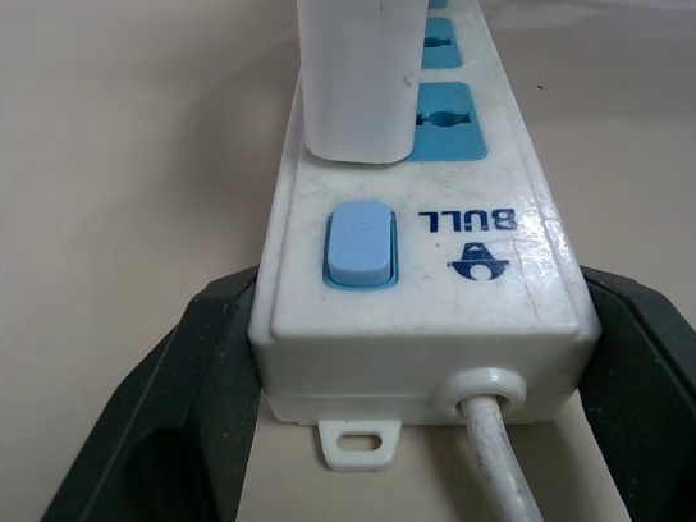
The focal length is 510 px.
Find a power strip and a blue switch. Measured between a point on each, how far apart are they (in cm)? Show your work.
Power strip: at (421, 287), depth ≈ 8.4 cm
Blue switch: at (361, 224), depth ≈ 9.0 cm
Gap in the image plane ≈ 1.5 cm
Depth gap = 9.0 - 8.4 = 0.6 cm
Distance = √(gap in the image plane² + depth gap²) = √(1.5² + 0.6²) = 1.6 cm
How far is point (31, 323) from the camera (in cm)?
11.5
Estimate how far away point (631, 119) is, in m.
0.170
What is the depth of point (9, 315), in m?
0.117
